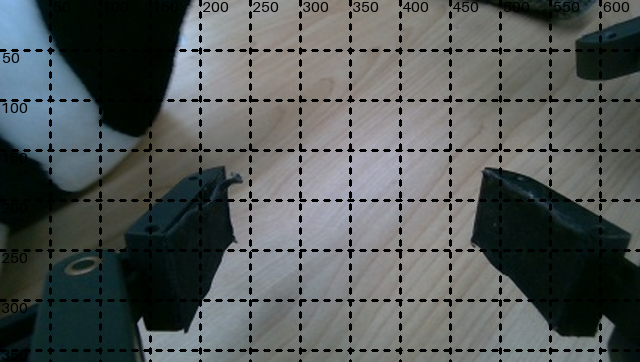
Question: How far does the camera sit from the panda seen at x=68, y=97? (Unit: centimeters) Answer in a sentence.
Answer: The camera sees the panda seen at x=68, y=97 at a depth of 12.2 cm.

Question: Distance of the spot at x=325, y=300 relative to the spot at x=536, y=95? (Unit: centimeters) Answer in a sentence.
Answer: The spot at x=325, y=300 lies at a distance from the spot at x=536, y=95 of about 20.4 cm.

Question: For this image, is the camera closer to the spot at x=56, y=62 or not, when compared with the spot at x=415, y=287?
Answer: Yes

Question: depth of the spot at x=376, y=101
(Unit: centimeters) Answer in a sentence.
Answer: The depth of the spot at x=376, y=101 is 21.6 cm.

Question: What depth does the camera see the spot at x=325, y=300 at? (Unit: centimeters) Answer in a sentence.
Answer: Looking through the camera, the spot at x=325, y=300 is about 15.4 cm away.

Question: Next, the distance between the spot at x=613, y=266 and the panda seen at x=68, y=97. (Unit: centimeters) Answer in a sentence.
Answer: The estimated distance from the panda seen at x=68, y=97 to the spot at x=613, y=266 is 16.8 cm.

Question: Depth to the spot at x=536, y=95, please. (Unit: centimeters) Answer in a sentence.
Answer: From the lens, the spot at x=536, y=95 is about 22.8 cm away.

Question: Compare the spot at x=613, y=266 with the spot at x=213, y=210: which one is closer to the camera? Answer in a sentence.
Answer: Checking the spot at x=613, y=266 against the spot at x=213, y=210, the one with less depth is the spot at x=613, y=266.

